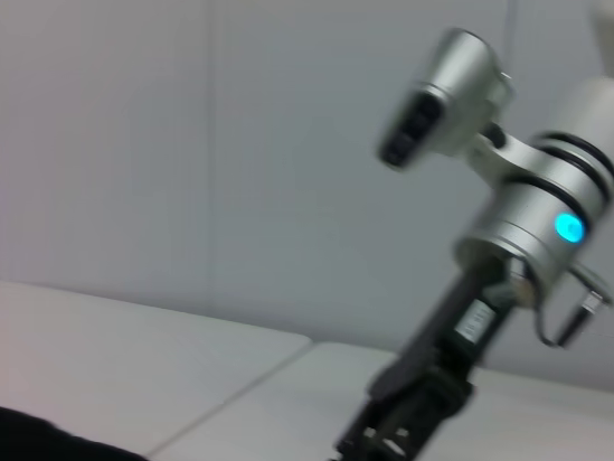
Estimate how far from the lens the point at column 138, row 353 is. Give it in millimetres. About 786 millimetres
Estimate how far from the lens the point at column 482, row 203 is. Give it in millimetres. About 806 millimetres
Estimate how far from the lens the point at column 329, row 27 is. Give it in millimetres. About 841 millimetres
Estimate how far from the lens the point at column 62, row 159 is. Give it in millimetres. About 1000 millimetres
